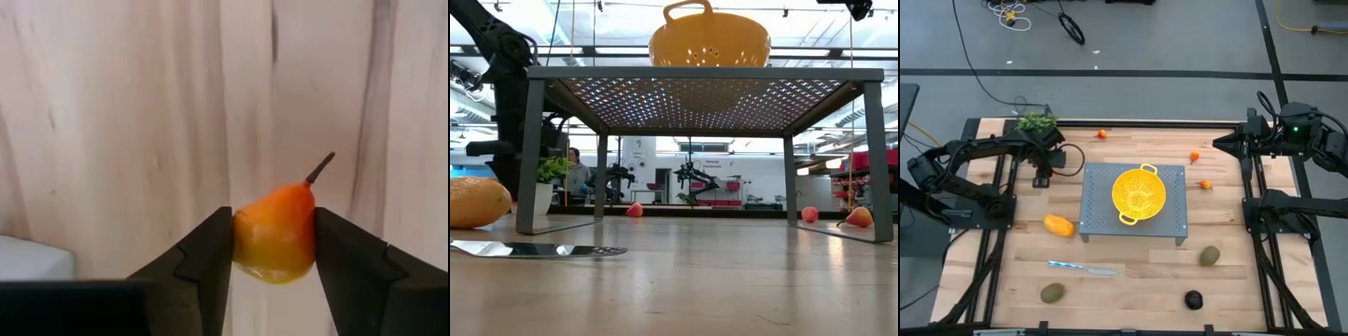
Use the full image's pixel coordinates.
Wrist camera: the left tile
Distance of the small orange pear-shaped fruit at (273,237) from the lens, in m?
0.09 m
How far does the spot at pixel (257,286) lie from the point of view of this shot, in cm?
15 cm
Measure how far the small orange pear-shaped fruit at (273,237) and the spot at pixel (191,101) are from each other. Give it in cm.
7 cm
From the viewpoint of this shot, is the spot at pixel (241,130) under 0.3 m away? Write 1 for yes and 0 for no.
1
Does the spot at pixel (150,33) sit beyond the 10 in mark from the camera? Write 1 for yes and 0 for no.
0
